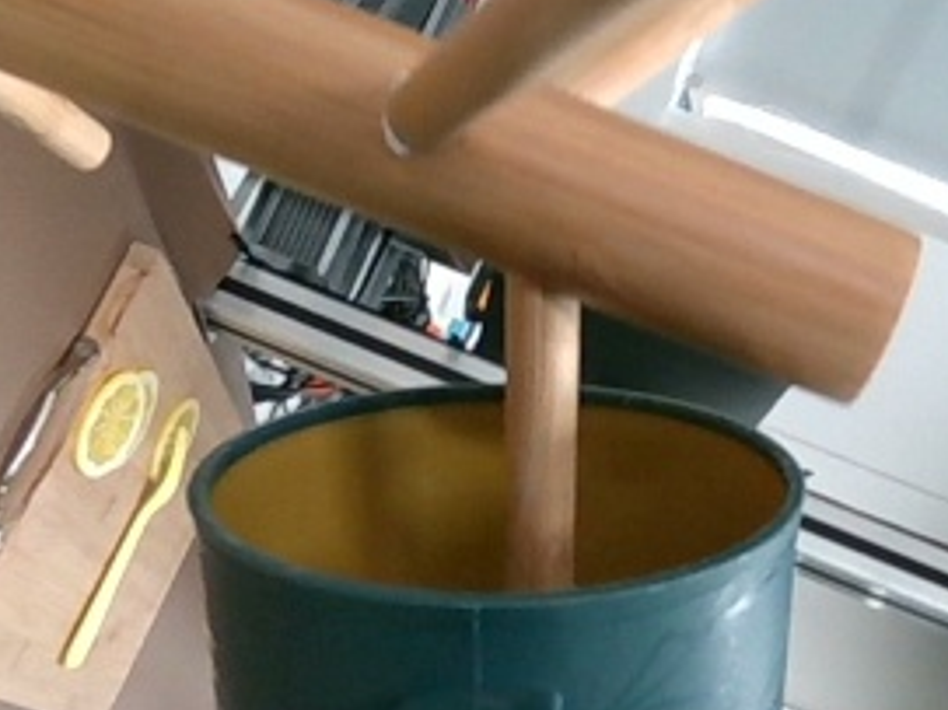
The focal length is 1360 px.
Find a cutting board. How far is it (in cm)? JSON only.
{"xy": [8, 606], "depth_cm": 68.4}
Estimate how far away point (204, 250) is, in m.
0.784
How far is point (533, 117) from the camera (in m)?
0.165
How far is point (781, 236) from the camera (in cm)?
16.7
